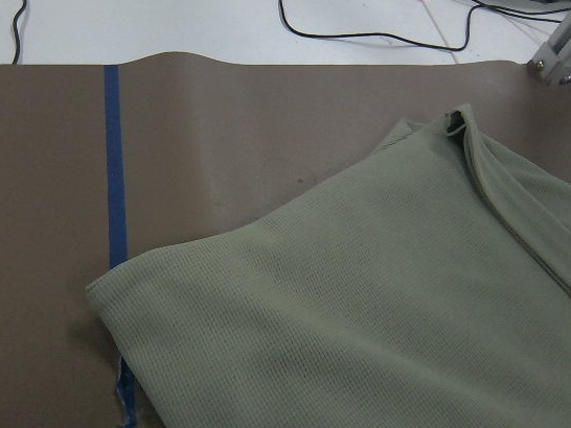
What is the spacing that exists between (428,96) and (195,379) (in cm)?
29.4

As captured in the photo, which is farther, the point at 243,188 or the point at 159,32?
the point at 159,32

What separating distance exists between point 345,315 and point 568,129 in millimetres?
275

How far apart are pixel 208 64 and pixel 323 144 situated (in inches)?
4.34

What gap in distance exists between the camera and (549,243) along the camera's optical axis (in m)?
0.342

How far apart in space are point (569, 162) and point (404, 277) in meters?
0.194

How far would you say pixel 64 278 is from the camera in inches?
10.37

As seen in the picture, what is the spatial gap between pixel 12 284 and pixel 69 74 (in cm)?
16.6

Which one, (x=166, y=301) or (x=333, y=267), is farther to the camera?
(x=333, y=267)

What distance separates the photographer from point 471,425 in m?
0.258

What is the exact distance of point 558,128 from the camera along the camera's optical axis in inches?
16.31

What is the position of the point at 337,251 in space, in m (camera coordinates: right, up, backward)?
(0.032, -0.023, -0.303)

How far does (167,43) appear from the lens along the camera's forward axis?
54.6 cm

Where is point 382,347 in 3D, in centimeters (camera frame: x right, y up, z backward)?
(5.5, -7.6, -27.5)

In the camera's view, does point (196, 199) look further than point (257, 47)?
No

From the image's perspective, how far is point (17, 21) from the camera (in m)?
0.520

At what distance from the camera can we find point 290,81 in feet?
1.270

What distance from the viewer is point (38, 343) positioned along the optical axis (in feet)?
0.792

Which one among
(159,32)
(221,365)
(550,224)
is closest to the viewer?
(221,365)

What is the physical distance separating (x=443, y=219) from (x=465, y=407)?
0.126m

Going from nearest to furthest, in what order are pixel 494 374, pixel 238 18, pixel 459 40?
pixel 494 374, pixel 238 18, pixel 459 40

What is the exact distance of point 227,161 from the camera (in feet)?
1.083

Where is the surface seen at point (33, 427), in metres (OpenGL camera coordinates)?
(-0.117, -0.100, -0.220)
